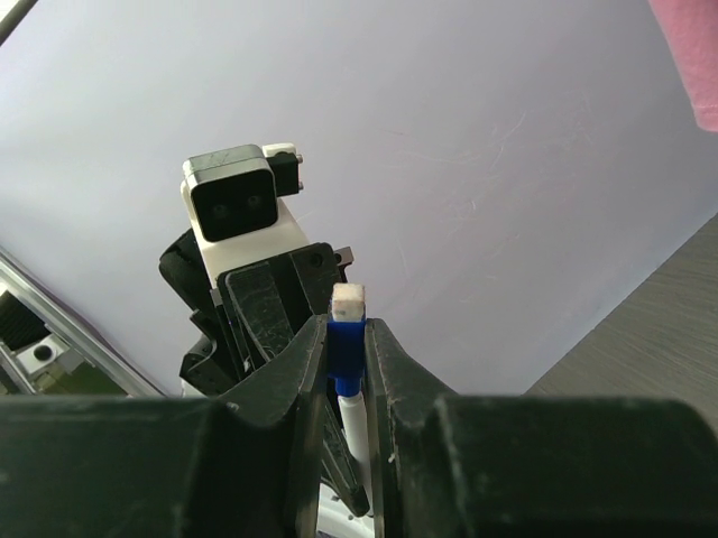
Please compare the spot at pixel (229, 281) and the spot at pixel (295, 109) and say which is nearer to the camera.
the spot at pixel (229, 281)
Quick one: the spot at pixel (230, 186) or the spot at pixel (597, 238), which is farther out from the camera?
the spot at pixel (597, 238)
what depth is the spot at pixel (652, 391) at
502 mm
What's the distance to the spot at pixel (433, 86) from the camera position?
670 mm
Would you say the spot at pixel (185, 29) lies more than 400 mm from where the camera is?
yes
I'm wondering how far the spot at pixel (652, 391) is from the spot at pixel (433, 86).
505 mm
